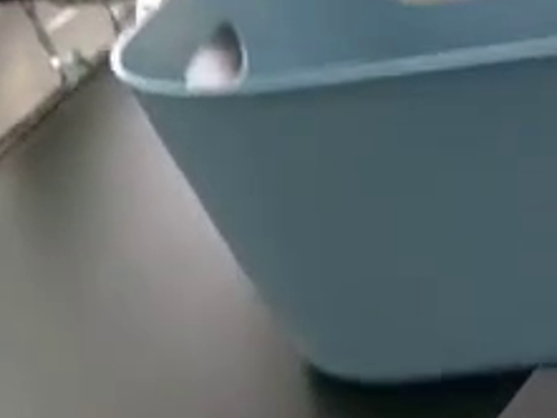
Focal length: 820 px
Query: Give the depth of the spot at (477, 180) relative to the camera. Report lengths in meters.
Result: 0.212
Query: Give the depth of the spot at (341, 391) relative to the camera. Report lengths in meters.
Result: 0.288
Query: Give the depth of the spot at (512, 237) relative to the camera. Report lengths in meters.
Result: 0.224
